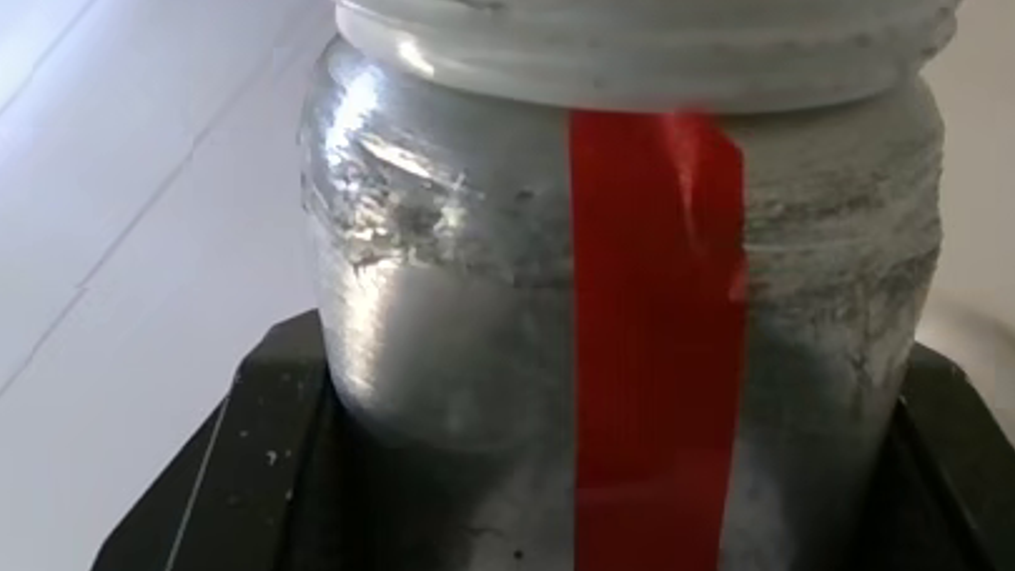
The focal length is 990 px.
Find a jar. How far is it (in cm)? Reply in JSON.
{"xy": [740, 16], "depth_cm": 5.5}
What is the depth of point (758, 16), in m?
0.056
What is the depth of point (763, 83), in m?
0.057
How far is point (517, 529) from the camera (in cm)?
6.6
